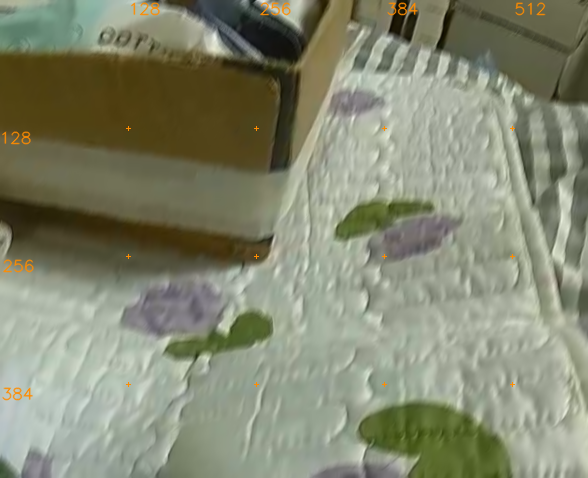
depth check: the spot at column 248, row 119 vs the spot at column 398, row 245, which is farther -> the spot at column 398, row 245
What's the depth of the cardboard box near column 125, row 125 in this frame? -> roughly 20.9 centimetres
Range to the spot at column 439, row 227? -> roughly 25.0 centimetres
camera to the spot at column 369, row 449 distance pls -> roughly 13.9 centimetres
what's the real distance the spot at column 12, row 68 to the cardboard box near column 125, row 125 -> roughly 5.3 centimetres
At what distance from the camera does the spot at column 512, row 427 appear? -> roughly 13.5 centimetres
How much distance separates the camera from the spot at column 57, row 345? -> roughly 20.7 centimetres
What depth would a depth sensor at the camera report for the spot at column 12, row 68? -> roughly 19.2 centimetres
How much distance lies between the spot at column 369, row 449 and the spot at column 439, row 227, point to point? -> roughly 13.5 centimetres
